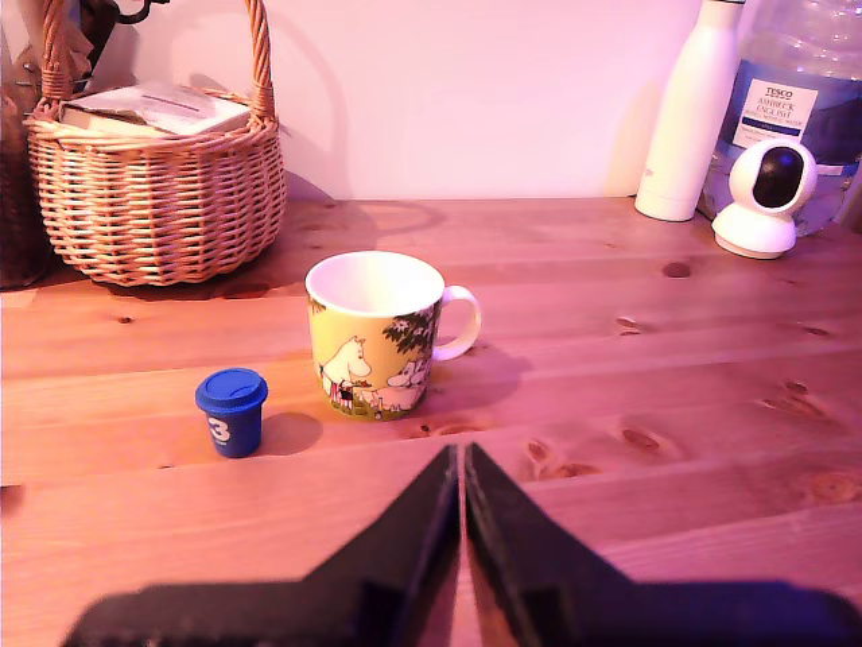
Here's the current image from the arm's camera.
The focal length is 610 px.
The dark-blue coffee capsule at pixel [232, 411] — how long is it? 4.9 centimetres or so.
Teleop here, how wide is the coffee cup at pixel [380, 334] so I can set the jaws? roughly 10.9 centimetres
Before I do anything, I need to know how wide the dark-blue coffee capsule at pixel [232, 411] is. I'd estimate 2.8 centimetres.
When you look at this photo, can you tell me which of the two, the wooden table at pixel [647, 391] or the coffee cup at pixel [380, 334], is positioned farther away from the camera that took it? That's the wooden table.
How far apart are the wooden table at pixel [647, 391] and the coffee cup at pixel [380, 334] in real space, point to point? 20.0 centimetres
Where along the depth axis is the dark-blue coffee capsule at pixel [232, 411], counting from the camera? The depth is 31.2 centimetres.
